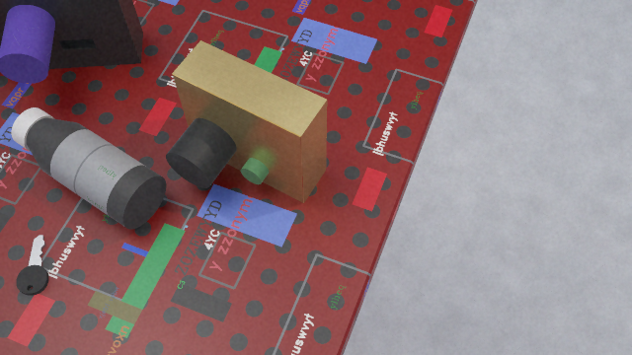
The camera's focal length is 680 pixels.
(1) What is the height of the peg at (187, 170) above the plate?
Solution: 3.3cm.
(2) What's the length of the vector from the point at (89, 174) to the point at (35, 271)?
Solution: 7.7cm.
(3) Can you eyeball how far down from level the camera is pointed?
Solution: 60°.
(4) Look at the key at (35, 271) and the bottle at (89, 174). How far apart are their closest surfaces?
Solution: 3.7cm.
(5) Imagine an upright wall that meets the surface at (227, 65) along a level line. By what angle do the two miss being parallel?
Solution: 90°.
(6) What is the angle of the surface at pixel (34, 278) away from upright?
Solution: 90°.
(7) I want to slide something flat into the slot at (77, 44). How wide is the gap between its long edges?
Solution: 1.1cm.
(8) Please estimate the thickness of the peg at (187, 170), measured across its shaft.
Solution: 3.7cm.
